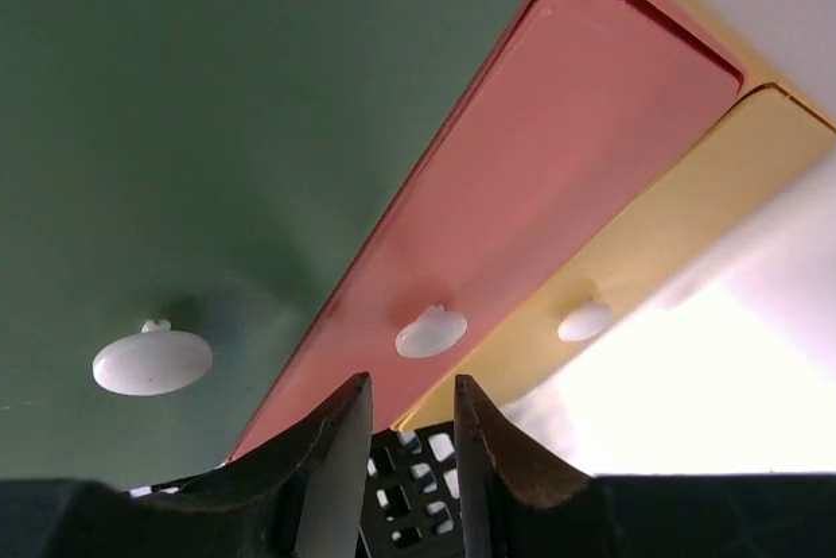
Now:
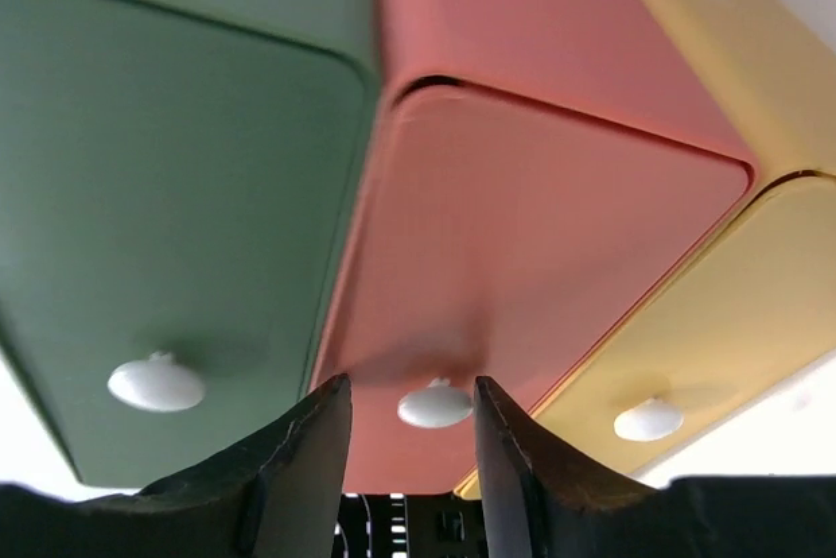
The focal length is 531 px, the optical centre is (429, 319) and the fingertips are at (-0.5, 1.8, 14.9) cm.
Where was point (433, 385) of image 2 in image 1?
[428, 312]
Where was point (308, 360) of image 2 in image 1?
[309, 308]
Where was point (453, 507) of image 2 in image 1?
[382, 441]
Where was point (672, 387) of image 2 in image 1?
[600, 289]
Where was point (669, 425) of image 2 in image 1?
[599, 323]
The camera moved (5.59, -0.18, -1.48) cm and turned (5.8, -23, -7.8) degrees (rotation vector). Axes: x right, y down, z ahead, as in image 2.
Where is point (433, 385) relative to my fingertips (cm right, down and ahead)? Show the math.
In image 1: (428, 312)
Lens distortion: small
With the camera's turn undone = (428, 312) rotated by (-5.8, 23, 7.8) degrees = (650, 384)
Parallax in x = 650 - 433 = 217 px
Pixels from centre = 650 - 429 = 221 px
Depth = (focal length * move right - pixels from centre * move ahead) / parallax = (531 * 5.59 - 221 * (-1.48)) / 217 = (2968.29 - (-327.08)) / 217 = 3295.37 / 217 = 15.2 cm
Right of the camera = (x - centre x) * depth / focal length = (433 - 429) * 15.2 / 531 = 0.1 cm
Down from the camera = (y - centre y) * depth / focal length = (385 - 319) * 15.2 / 531 = 1.9 cm
From the fingertips = (right, down, depth) - fingertips = (0.1, 1.9, 15.2) - (-0.5, 1.8, 14.9) = (0.6, 0.1, 0.3) cm
Would closing now pinch that exact spot? yes
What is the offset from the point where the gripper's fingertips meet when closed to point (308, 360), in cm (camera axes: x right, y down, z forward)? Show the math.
In image 1: (309, 308)
Lens distortion: small
With the camera's turn undone = (309, 308) rotated by (-5.8, 23, 7.8) degrees = (524, 361)
Parallax in x = 524 - 308 = 216 px
Pixels from centre = 524 - 429 = 95 px
Depth = (focal length * move right - pixels from centre * move ahead) / parallax = (531 * 5.59 - 95 * (-1.48)) / 216 = (2968.29 - (-140.6)) / 216 = 3108.89 / 216 = 14.4 cm
Right of the camera = (x - centre x) * depth / focal length = (308 - 429) * 14.4 / 531 = -3.3 cm
Down from the camera = (y - centre y) * depth / focal length = (360 - 319) * 14.4 / 531 = 1.1 cm
From the fingertips = (right, down, depth) - fingertips = (-3.3, 1.1, 14.4) - (-0.5, 1.8, 14.9) = (-2.8, -0.7, -0.5) cm
Would closing now pinch that exact spot? maybe
